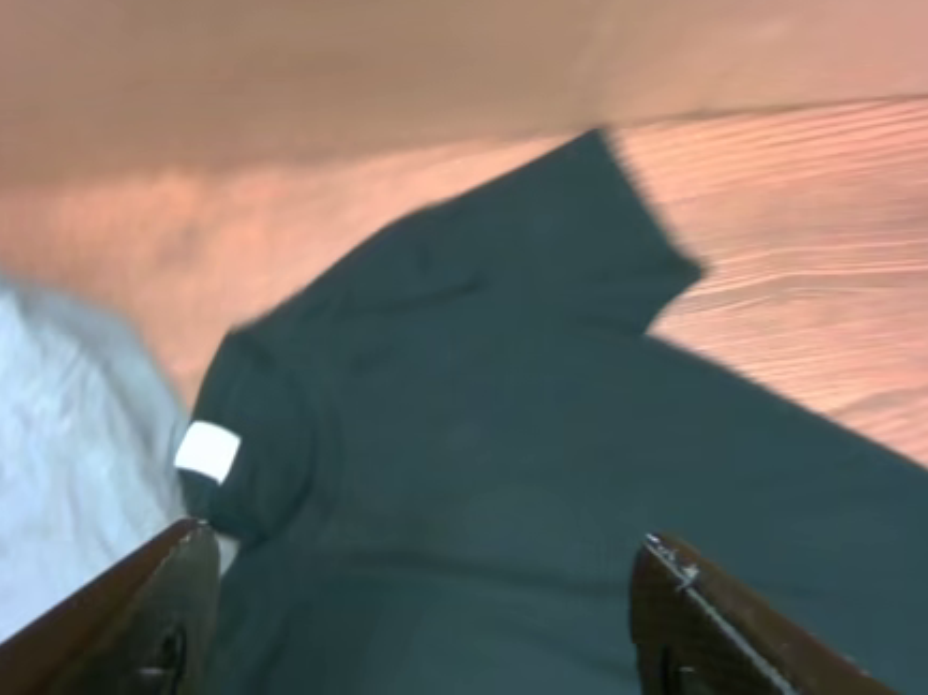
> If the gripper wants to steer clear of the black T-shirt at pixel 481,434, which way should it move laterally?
left
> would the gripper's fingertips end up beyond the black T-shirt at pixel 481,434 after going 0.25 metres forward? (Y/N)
N
